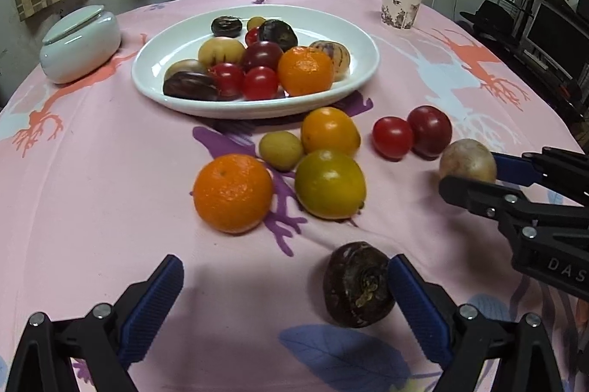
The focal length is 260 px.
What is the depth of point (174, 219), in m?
0.155
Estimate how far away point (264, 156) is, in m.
0.171
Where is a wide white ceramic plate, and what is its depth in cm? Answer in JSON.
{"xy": [177, 43], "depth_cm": 27.3}
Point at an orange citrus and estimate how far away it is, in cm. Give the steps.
Pixel: (232, 190)
Endpoints: (194, 184), (271, 201)
Apparent size = sqrt((271 - 194)**2 + (201 - 184)**2) = 79 px
Physical size ~ 4.3 cm
Distance from the camera = focal length * physical size / apparent size = 260 * 4.3 / 79 = 14.2 cm
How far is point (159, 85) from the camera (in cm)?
22.5
